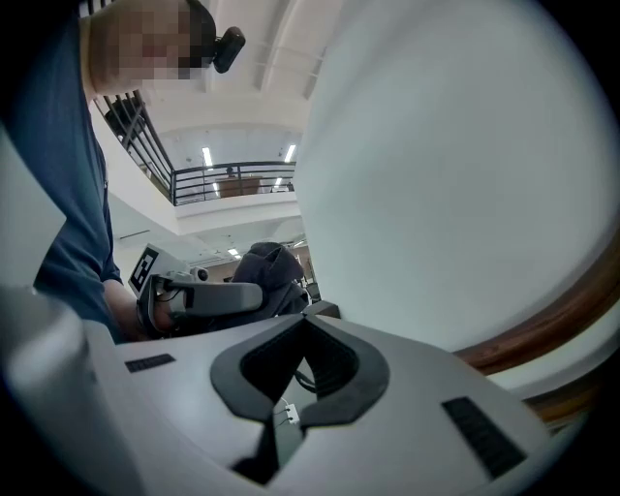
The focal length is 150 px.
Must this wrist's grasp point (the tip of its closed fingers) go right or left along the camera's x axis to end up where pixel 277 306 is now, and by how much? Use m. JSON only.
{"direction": "left", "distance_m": 0.025}

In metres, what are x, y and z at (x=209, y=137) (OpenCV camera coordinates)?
(-3.367, -3.650, 3.667)

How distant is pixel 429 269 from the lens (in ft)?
0.99

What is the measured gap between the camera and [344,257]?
0.60 metres

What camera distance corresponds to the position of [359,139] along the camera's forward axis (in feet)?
1.29

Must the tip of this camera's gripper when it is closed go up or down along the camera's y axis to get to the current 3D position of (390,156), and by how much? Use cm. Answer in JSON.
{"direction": "up", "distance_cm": 29.1}

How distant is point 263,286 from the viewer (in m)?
0.14

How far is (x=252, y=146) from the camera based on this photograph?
4.79 meters

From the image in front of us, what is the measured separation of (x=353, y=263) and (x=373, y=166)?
1.168 ft

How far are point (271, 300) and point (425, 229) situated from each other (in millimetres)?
365

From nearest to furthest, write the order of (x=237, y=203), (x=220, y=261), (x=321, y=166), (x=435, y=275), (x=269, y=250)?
(x=269, y=250), (x=435, y=275), (x=321, y=166), (x=237, y=203), (x=220, y=261)

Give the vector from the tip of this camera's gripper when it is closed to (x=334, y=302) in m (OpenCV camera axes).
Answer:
(0.139, 0.253, 0.641)

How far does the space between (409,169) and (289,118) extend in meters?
5.71

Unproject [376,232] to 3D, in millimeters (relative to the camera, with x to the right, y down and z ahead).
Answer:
(207, -42, 433)

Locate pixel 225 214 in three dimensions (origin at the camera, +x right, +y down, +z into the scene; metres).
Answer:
(-1.588, -0.582, 2.492)

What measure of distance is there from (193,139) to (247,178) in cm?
328.7

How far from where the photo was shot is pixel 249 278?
0.465 feet

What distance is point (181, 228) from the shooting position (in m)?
2.11

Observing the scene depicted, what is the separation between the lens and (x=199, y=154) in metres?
4.08

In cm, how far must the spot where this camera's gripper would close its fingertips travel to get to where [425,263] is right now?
36.1

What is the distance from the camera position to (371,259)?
473 millimetres

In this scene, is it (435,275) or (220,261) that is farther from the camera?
(220,261)

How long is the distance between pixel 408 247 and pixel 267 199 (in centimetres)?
289.2

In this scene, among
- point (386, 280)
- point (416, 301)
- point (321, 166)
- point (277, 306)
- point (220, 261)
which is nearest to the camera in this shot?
point (277, 306)

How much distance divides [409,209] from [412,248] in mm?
101

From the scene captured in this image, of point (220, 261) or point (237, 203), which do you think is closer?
point (237, 203)

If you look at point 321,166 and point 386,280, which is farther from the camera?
point 321,166
